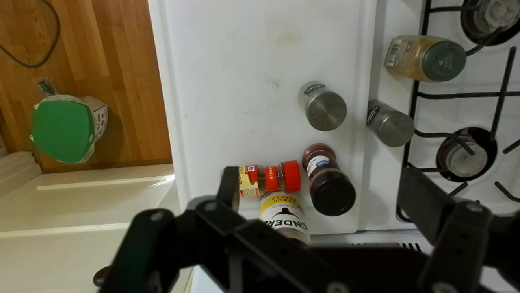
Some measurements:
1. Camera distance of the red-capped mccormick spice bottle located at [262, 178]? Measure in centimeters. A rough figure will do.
It's roughly 41 cm from the lens.
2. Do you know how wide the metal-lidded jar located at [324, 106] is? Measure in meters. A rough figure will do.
Probably around 0.04 m.
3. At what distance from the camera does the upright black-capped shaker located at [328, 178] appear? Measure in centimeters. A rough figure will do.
Estimated at 34 cm.
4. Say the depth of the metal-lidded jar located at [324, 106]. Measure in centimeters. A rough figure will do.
Approximately 33 cm.
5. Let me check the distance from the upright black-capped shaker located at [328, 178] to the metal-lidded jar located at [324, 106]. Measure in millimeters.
roughly 80 mm
